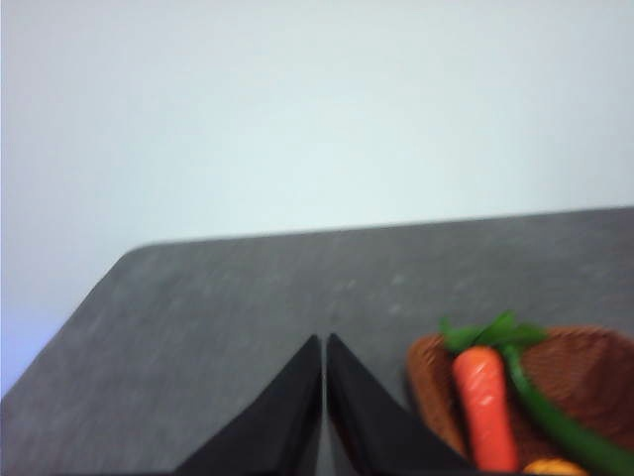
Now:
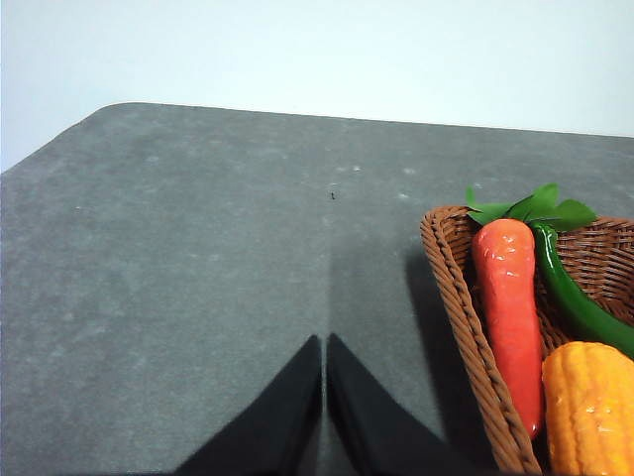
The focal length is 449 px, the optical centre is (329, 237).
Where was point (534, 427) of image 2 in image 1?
out of view
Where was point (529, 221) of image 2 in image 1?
[496, 343]
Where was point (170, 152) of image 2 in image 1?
[189, 293]
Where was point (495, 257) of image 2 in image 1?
[469, 386]
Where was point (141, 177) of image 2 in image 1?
[167, 325]
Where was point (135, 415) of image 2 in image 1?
out of view
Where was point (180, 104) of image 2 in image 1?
[191, 239]
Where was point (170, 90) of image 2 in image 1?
[182, 229]
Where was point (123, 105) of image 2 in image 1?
[141, 247]
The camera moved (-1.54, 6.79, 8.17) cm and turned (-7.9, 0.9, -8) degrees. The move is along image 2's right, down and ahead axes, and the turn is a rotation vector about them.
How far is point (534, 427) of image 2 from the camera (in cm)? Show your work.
Same point in image 1: out of view, so can't triangulate
Depth ≈ 22.3 cm
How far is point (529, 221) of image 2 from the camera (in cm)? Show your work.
Same point in image 1: (496, 343)
Lens distortion: small
Corrected for the turn = (496, 343) rotated by (7.9, -0.9, 8) degrees = (472, 300)
Parallax in y = 300 − 221 = 79 px
Pixels from centre = 300 − 237 = 63 px
Depth = (focal length × move down − pixels from centre × move ahead) / parallax = (449 × 6.79 − 63 × 8.17) / 79 = (3048.71 − 514.71) / 79 = 2534 / 79 = 32.1 cm
